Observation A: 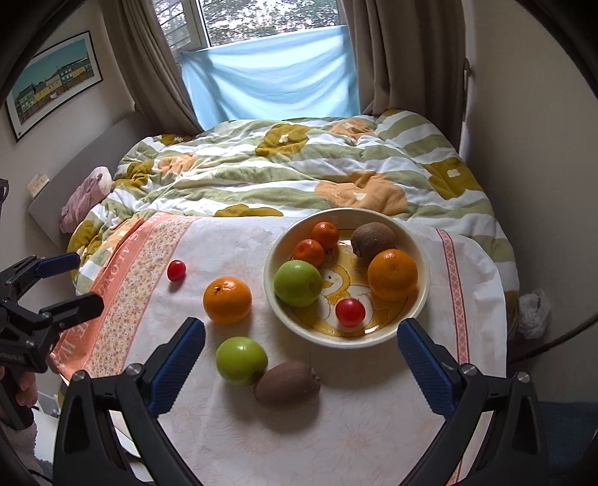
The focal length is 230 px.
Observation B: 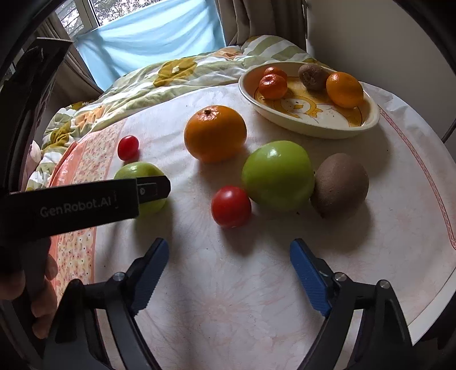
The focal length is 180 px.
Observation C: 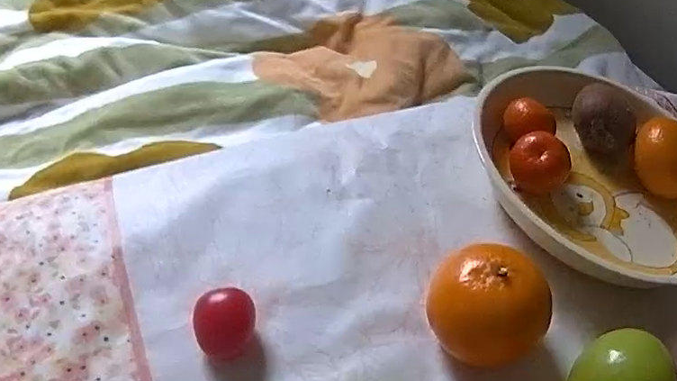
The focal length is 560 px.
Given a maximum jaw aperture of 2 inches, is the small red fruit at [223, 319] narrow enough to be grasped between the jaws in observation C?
yep
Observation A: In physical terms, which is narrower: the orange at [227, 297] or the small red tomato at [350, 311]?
small red tomato
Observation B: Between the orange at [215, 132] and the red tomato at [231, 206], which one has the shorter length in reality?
red tomato
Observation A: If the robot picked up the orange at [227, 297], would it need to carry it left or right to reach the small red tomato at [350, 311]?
right
